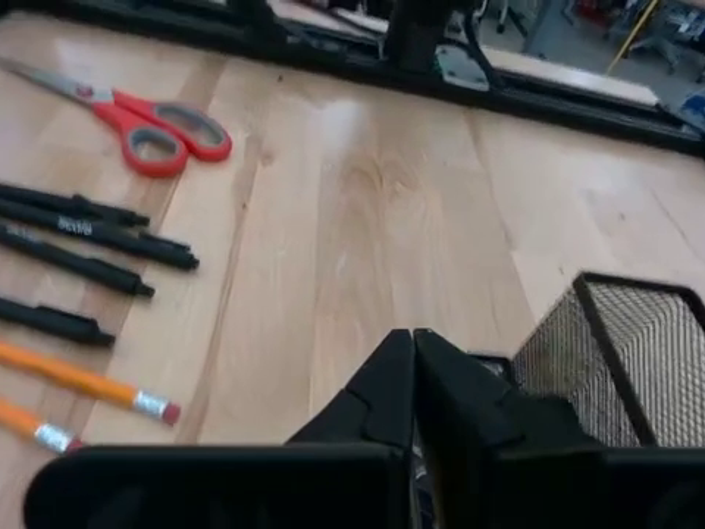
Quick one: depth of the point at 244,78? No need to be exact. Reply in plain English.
Depth: 427 millimeters.
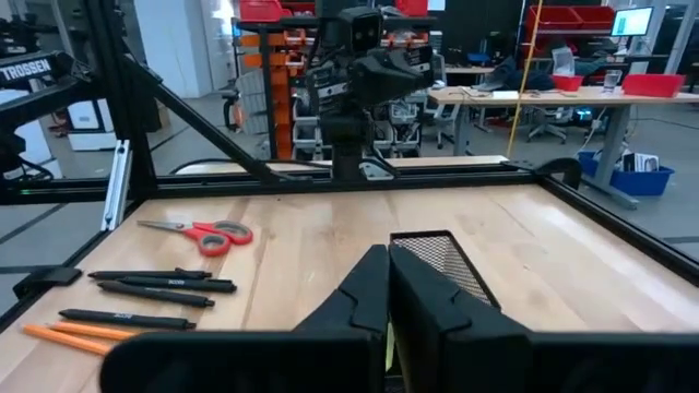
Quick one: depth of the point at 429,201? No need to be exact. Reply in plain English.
Depth: 603 millimeters.
